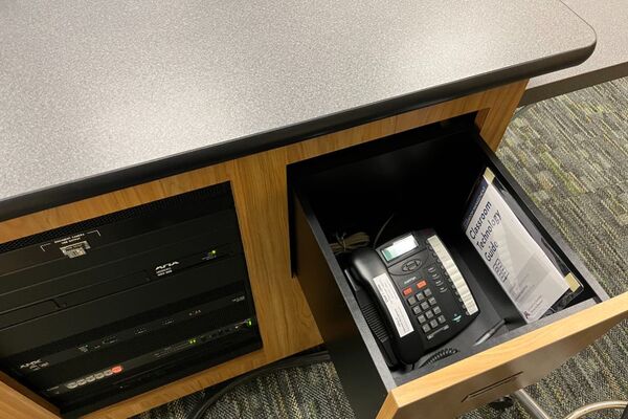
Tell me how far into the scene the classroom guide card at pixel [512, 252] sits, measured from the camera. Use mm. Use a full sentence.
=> From the viewpoint of this photo, the classroom guide card at pixel [512, 252] is 1047 millimetres away.
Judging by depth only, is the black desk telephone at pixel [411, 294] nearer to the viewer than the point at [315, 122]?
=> No
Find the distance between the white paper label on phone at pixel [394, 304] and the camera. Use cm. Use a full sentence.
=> The z-distance from the camera to the white paper label on phone at pixel [394, 304] is 101.7 centimetres.
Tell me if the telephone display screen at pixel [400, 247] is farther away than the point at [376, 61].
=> Yes
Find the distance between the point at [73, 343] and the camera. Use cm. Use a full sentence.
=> The point at [73, 343] sits 107.3 centimetres from the camera.
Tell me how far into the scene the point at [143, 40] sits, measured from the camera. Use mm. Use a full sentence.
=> The point at [143, 40] has a depth from the camera of 891 millimetres.
